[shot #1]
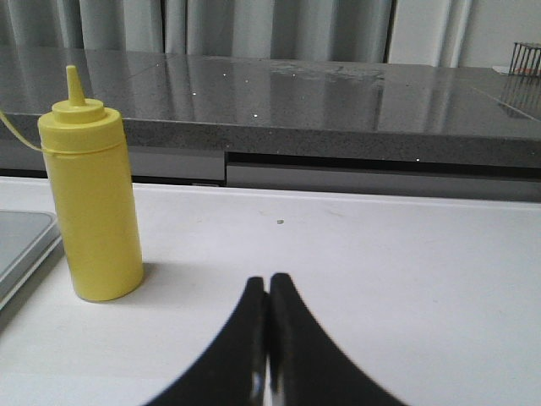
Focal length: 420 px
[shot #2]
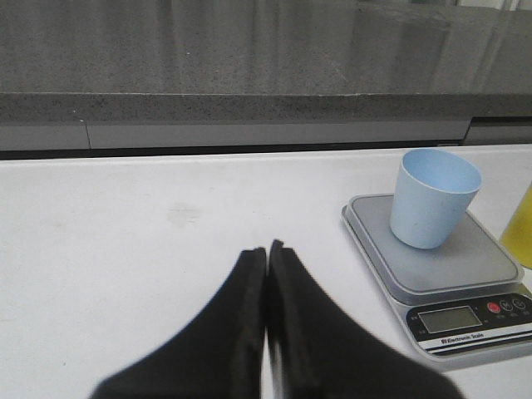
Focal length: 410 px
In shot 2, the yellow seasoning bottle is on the right.
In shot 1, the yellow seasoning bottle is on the left.
